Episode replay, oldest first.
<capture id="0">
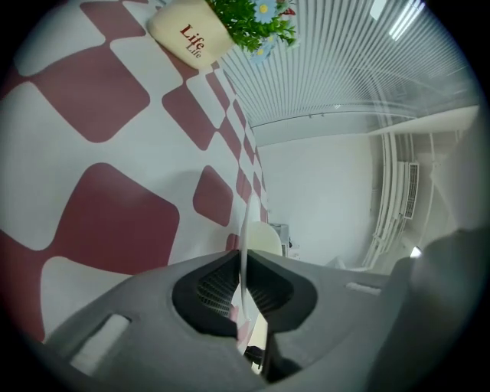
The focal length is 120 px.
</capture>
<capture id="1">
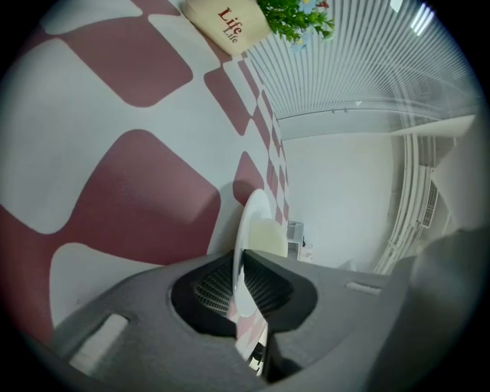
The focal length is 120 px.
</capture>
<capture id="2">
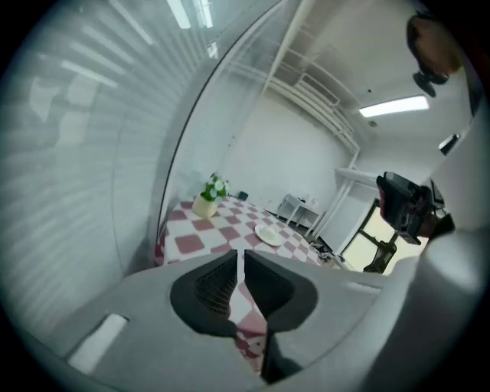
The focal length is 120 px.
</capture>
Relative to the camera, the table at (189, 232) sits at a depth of 0.36 m.
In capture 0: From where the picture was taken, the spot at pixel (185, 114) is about 0.11 m away.
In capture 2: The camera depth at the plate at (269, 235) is 0.57 m.
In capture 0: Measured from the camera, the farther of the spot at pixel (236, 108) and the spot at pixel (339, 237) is the spot at pixel (339, 237).
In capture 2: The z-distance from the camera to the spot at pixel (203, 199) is 0.46 m.
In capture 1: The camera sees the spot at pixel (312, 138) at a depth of 1.72 m.
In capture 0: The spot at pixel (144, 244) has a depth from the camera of 0.07 m.
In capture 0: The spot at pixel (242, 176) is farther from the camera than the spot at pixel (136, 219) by 0.19 m.
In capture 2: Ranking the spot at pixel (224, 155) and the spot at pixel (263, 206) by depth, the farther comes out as the spot at pixel (263, 206).
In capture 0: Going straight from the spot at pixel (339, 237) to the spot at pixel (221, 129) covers 3.16 m.
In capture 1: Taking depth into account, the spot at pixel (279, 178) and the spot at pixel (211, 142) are 0.24 m apart.
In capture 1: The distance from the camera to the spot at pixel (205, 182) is 0.09 m.
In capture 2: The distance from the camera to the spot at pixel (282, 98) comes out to 2.19 m.
